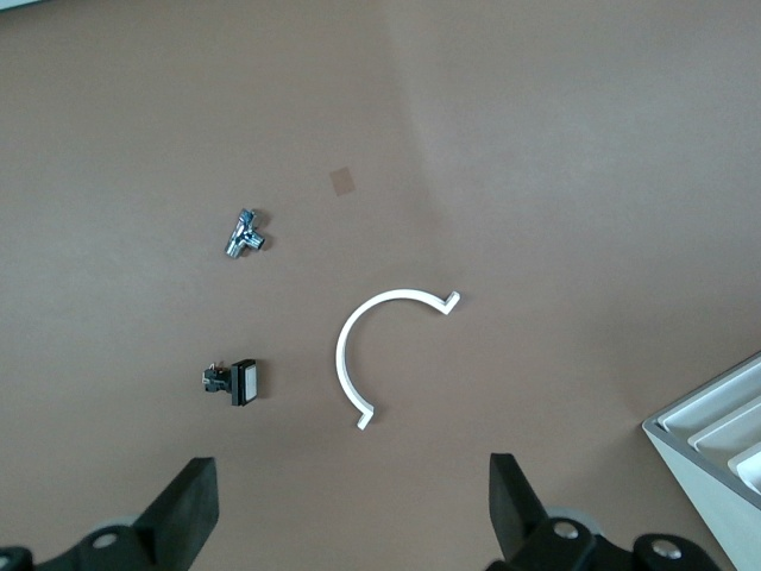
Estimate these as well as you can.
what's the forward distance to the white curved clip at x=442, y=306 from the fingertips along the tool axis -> Around 37.1cm to go.
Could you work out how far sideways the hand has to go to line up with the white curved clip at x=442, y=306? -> 7.7cm to the right or so.
